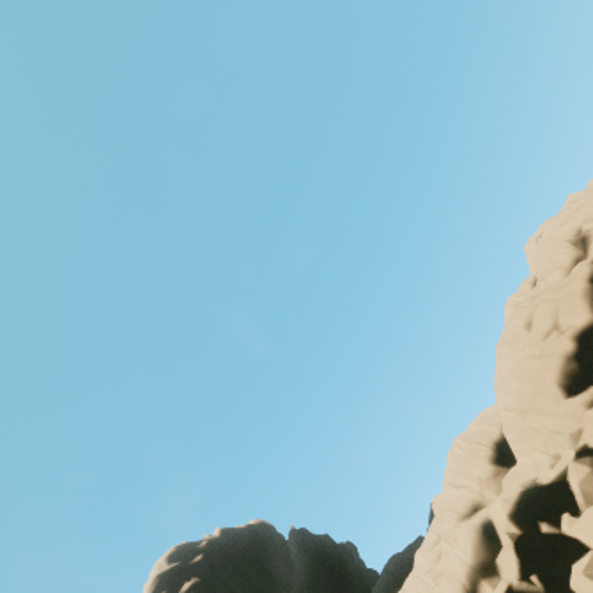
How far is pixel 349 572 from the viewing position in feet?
197

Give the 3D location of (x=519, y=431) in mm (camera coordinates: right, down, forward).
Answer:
(9774, 6128, 25133)

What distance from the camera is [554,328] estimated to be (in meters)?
26.3

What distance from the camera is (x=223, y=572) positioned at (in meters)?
51.9

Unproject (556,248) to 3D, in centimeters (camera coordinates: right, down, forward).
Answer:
(1269, -206, 2941)

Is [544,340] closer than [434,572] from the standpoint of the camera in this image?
Yes

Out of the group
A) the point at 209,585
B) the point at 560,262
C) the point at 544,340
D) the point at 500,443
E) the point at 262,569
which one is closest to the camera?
the point at 544,340

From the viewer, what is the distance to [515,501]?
20.0m

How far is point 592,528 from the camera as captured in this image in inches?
712

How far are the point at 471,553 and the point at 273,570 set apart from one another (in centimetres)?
4352

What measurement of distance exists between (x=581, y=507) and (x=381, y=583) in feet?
96.1

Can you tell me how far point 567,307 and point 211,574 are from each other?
4181cm

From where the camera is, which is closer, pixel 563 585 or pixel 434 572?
pixel 563 585

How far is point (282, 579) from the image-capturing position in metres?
59.9

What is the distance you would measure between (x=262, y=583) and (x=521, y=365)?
3910 centimetres

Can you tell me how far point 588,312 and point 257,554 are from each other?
145ft

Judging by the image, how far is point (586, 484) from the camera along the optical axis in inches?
747

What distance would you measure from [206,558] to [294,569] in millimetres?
13958

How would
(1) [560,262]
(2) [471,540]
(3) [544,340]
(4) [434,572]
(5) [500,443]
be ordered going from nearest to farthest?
(2) [471,540] → (3) [544,340] → (1) [560,262] → (4) [434,572] → (5) [500,443]

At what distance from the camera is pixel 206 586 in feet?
163

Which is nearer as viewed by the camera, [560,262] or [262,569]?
[560,262]

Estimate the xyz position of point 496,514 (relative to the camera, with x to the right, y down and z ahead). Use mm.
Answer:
(7270, 8088, 20339)

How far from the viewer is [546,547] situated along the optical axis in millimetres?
19219
